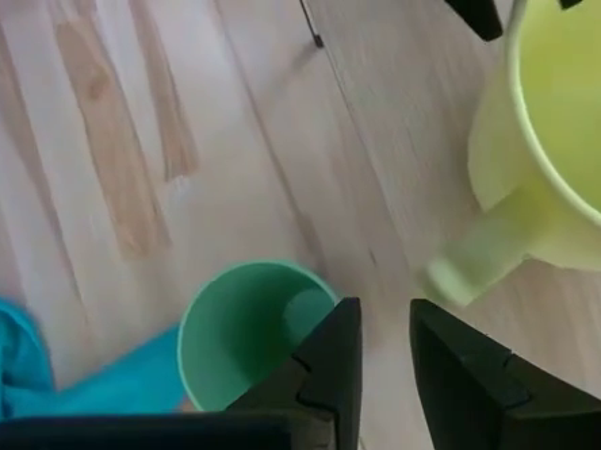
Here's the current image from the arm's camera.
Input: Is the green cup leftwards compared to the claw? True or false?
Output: true
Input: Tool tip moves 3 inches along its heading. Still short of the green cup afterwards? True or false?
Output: true
